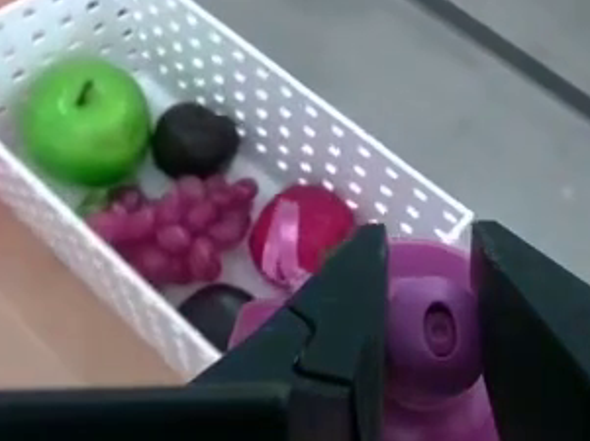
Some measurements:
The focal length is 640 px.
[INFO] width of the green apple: 7.7 centimeters
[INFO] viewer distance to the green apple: 39.4 centimeters
